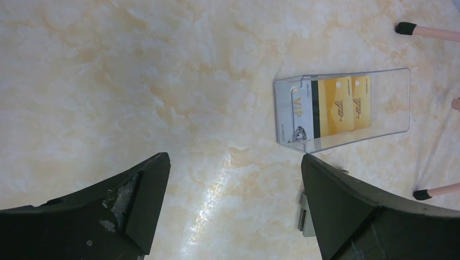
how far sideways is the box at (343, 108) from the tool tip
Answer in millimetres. 171 mm to the right.
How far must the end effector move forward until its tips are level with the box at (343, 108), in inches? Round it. Roughly 7 in.
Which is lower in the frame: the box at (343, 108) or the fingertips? The fingertips.
